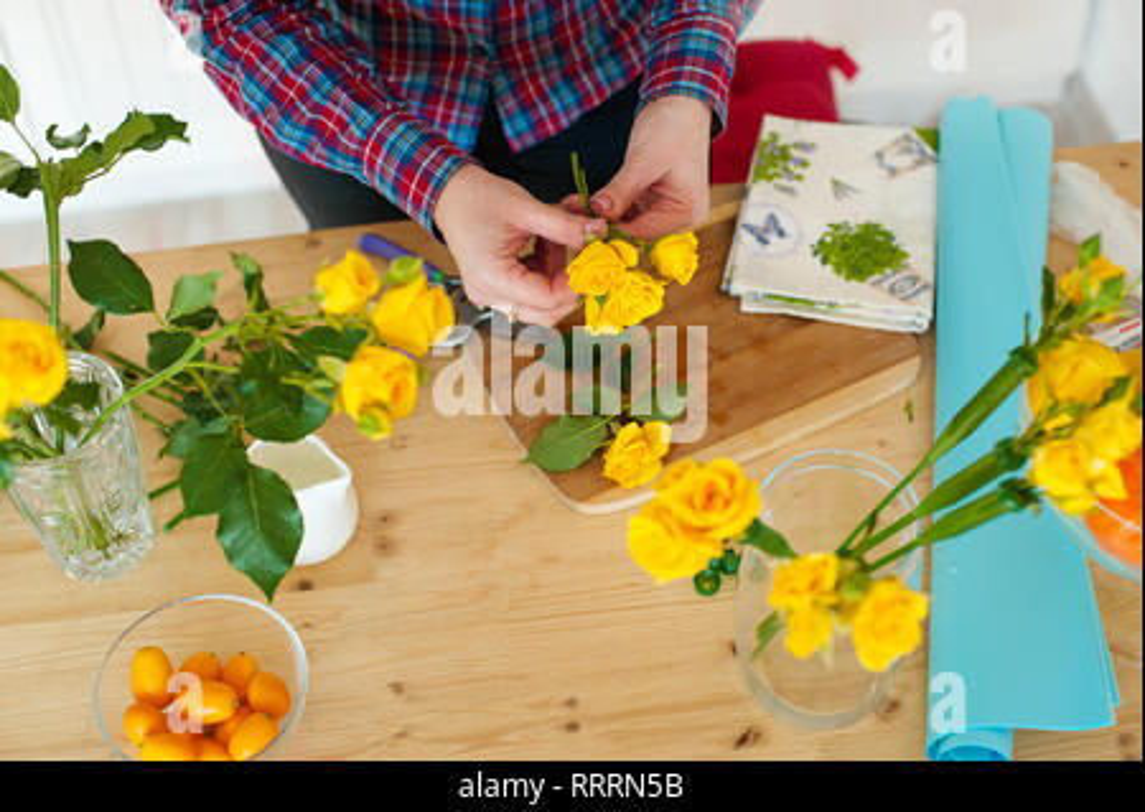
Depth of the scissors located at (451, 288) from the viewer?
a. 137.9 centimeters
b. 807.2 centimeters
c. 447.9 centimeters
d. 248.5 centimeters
a
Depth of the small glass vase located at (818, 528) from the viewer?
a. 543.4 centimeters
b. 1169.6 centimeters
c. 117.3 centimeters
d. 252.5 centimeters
c
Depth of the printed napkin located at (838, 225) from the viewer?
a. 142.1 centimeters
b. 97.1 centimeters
a
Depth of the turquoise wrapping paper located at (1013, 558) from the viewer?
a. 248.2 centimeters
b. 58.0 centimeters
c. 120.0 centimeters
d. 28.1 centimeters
c
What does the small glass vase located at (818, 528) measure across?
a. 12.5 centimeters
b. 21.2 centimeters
a
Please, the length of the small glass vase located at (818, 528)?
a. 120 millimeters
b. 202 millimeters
b
